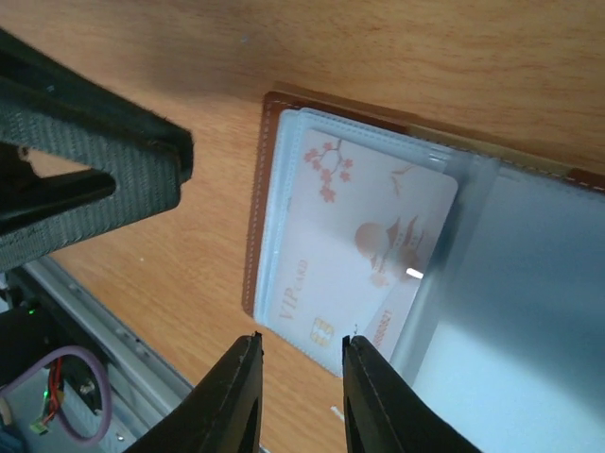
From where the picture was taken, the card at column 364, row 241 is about 4.8 inches away.
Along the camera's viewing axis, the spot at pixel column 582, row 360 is 3.4 inches out.
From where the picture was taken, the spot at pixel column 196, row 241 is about 7.8 inches away.
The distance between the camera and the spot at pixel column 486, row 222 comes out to 3.8 inches.
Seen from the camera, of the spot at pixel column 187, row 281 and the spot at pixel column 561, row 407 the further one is the spot at pixel column 187, row 281.
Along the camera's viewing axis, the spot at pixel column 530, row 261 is 3.6 inches out.
